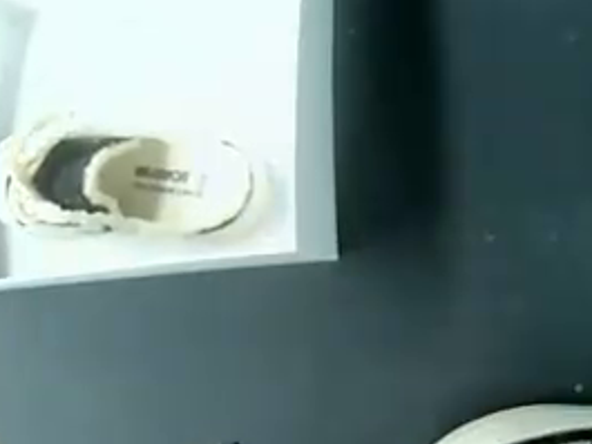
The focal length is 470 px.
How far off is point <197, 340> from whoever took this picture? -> 356 mm
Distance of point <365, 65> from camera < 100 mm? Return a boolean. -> false
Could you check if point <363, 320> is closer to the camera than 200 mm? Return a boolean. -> false
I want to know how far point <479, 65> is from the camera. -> 334 mm
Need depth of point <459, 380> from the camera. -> 313 mm
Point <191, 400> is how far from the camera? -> 353 mm
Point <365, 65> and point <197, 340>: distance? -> 246 mm
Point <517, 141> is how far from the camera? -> 322 mm
